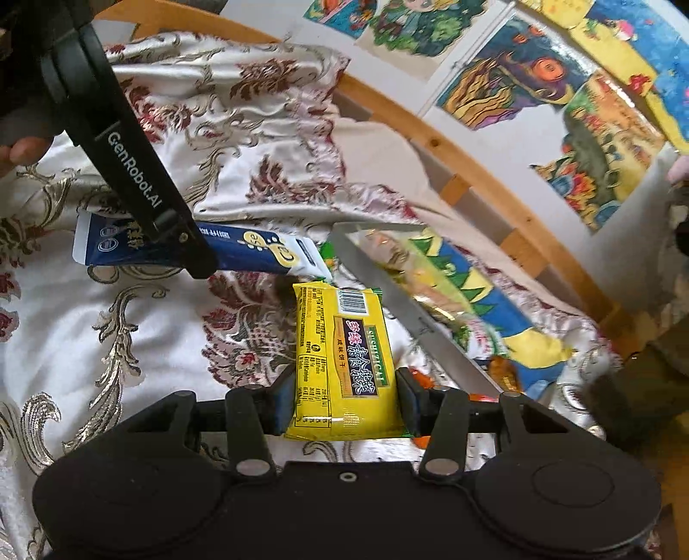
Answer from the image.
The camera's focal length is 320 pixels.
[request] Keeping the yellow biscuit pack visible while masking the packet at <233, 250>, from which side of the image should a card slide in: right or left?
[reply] left
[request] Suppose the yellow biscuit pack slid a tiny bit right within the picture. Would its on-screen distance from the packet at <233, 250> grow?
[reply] yes
